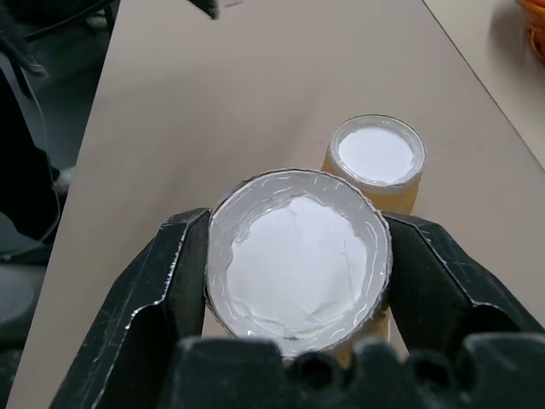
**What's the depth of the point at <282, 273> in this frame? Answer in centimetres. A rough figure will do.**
It's roughly 9 centimetres from the lens.

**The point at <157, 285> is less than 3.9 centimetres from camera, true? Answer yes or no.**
no

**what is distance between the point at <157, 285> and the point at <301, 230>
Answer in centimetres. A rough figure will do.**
They're about 5 centimetres apart.

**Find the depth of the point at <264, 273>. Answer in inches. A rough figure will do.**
Looks like 4 inches.

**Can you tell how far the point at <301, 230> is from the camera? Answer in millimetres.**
101 millimetres.

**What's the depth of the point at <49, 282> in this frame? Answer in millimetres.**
Close to 230 millimetres.

